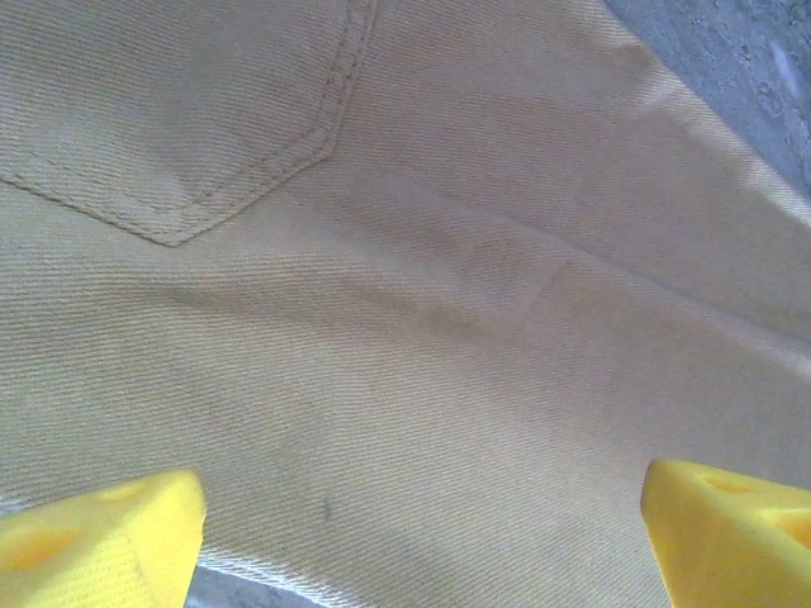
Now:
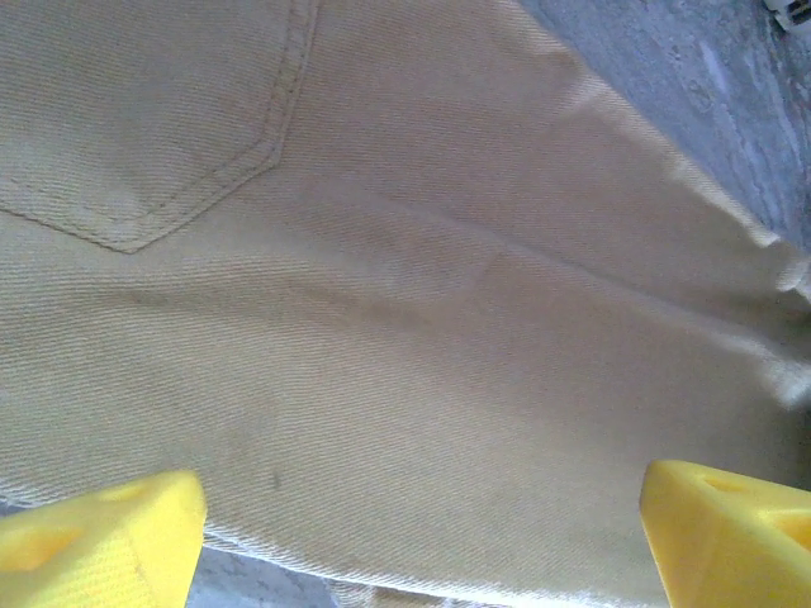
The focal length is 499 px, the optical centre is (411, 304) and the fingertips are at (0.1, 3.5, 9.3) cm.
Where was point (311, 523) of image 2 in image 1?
[365, 560]
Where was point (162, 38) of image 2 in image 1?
[215, 15]
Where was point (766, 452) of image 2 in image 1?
out of view
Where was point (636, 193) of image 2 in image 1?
[710, 201]
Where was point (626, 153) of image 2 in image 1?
[699, 157]
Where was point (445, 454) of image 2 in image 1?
[504, 481]
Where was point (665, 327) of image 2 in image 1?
[741, 348]
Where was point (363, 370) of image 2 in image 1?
[417, 385]
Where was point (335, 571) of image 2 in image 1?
out of view
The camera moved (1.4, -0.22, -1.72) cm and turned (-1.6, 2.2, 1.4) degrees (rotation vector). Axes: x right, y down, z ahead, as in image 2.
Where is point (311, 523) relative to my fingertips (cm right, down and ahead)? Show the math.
In image 1: (365, 560)
Lens distortion: small
With the camera's turn undone = (365, 560) rotated by (1.6, -2.2, -1.4) degrees = (352, 545)
Shift in x = 352 - 311 = 41 px
Pixels from centre = 352 - 411 = -59 px
Depth = (focal length * move right - pixels from centre * move ahead) / shift = (499 * 1.4 - (-59) * (-1.72)) / 41 = (698.6 - 101.48) / 41 = 597.12 / 41 = 14.6 cm
Right of the camera = (x - centre x) * depth / focal length = (311 - 411) * 14.6 / 499 = -2.9 cm
Down from the camera = (y - centre y) * depth / focal length = (523 - 304) * 14.6 / 499 = 6.4 cm
From the fingertips = (right, down, depth) - fingertips = (-2.9, 6.4, 14.6) - (0.1, 3.5, 9.3) = (-3.0, 2.9, 5.3) cm
If I closed now, would that point be between the fingertips? no
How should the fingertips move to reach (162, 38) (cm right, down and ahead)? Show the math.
In image 1: (215, 15)
Lens distortion: small
With the camera's turn undone = (215, 15) rotated by (1.6, -2.2, -1.4) degrees = (182, -4)
Shift in y = -4 - 38 = -42 px
Pixels from centre = -4 - 304 = -308 px
Depth = (focal length * move down - pixels from centre * move ahead) / shift = (499 * (-0.22) - (-308) * (-1.72)) / (-42) = (-109.78 - 529.76) / (-42) = -639.54 / (-42) = 15.2 cm
Right of the camera ~ -7.7 cm
Down from the camera ~ -8.2 cm
From the fingertips = (right, down, depth) - fingertips = (-7.7, -8.2, 15.2) - (0.1, 3.5, 9.3) = (-7.8, -11.7, 5.9) cm
If I closed now, would that point be between the fingertips? no
